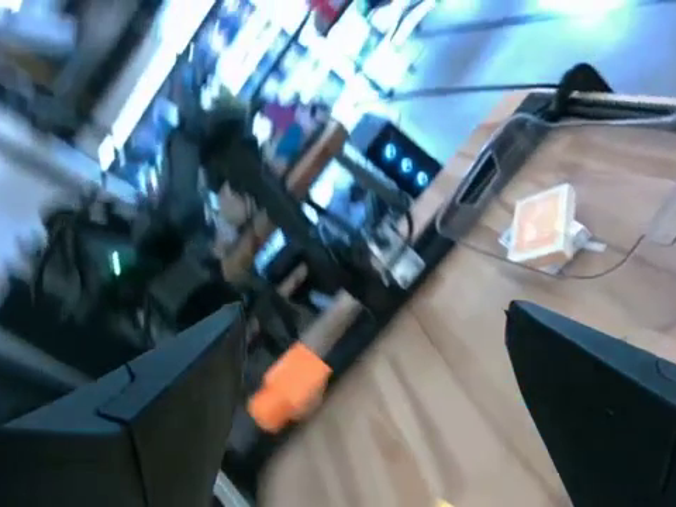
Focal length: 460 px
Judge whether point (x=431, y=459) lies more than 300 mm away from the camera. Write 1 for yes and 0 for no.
1

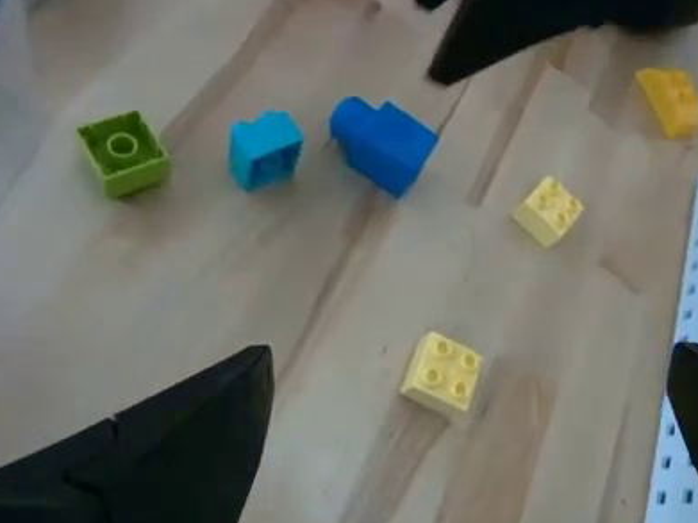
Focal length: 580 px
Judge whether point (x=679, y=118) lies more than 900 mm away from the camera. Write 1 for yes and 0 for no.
0

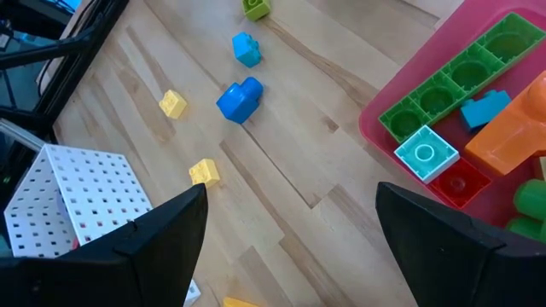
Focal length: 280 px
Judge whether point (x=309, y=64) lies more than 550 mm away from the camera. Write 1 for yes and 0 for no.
0

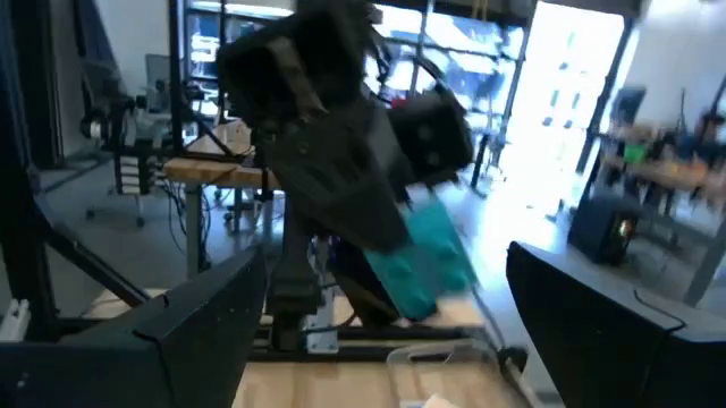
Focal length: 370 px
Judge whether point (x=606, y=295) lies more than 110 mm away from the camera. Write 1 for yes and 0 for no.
0

